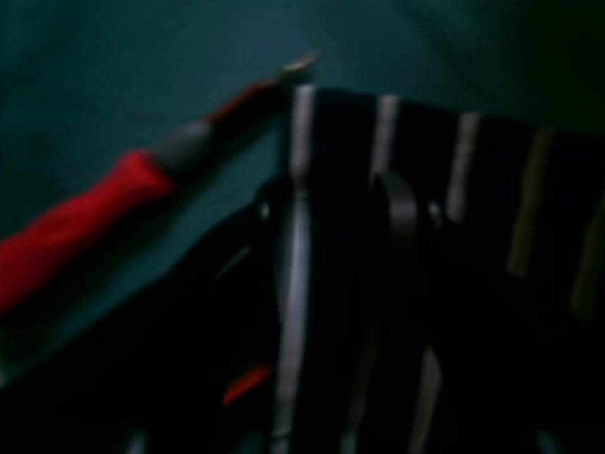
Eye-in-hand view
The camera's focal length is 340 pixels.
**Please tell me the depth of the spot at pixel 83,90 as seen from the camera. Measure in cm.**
approximately 12.7 cm

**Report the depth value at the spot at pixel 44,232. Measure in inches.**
approximately 4.7 in

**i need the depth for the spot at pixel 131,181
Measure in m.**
approximately 0.118 m

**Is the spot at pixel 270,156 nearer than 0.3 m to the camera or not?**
yes

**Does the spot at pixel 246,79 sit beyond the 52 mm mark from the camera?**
yes

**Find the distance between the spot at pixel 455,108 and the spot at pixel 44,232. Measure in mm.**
approximately 142 mm

